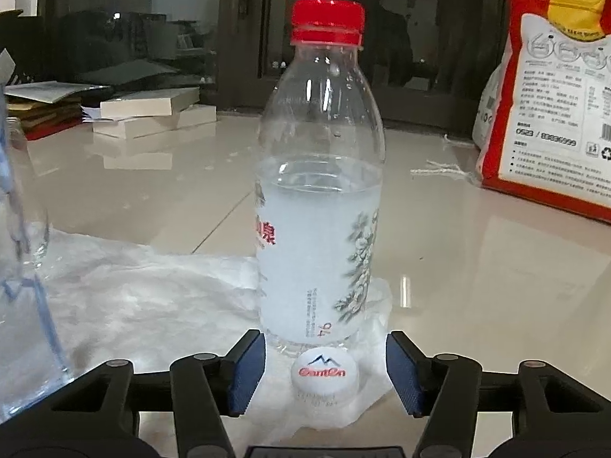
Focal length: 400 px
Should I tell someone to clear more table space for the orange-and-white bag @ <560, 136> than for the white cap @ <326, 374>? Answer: yes
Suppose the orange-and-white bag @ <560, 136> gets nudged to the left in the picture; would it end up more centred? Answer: yes
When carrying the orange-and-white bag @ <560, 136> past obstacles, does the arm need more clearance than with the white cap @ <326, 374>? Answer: yes
